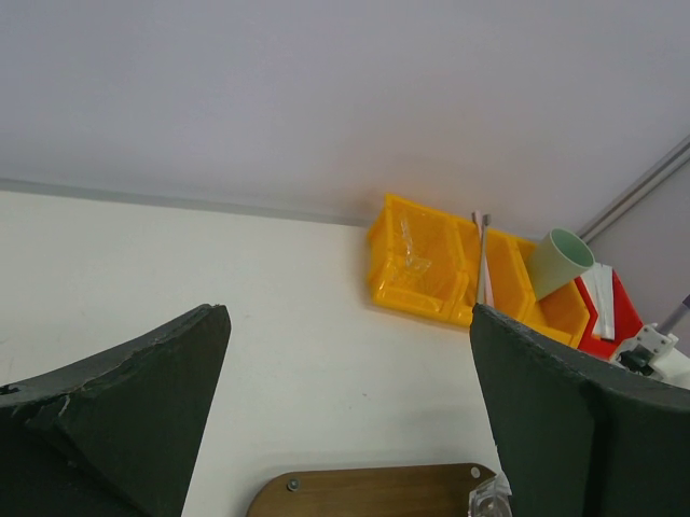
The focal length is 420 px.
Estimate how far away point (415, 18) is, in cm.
49.2
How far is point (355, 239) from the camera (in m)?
0.690
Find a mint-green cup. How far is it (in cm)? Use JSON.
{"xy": [562, 257], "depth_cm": 66.2}
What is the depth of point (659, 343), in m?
0.335
